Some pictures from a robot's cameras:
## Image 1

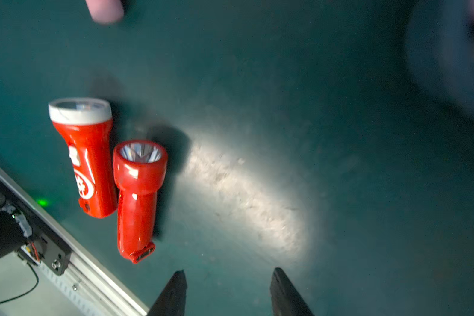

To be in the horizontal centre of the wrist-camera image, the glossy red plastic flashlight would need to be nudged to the right.
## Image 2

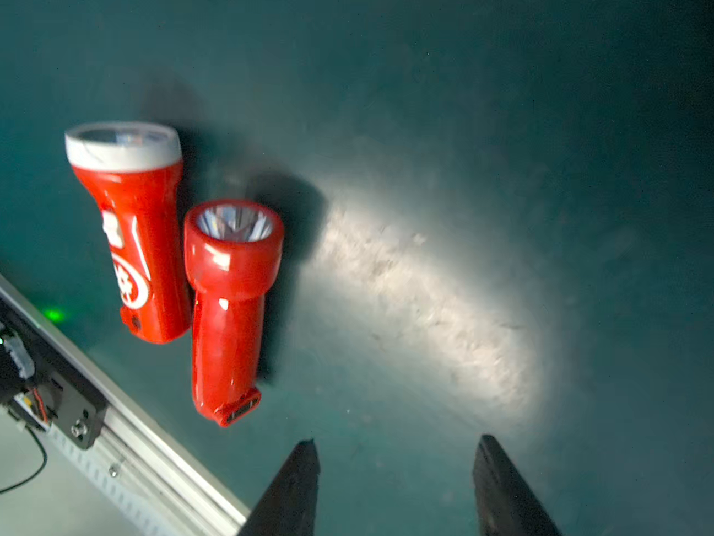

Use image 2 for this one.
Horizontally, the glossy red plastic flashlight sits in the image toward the left.
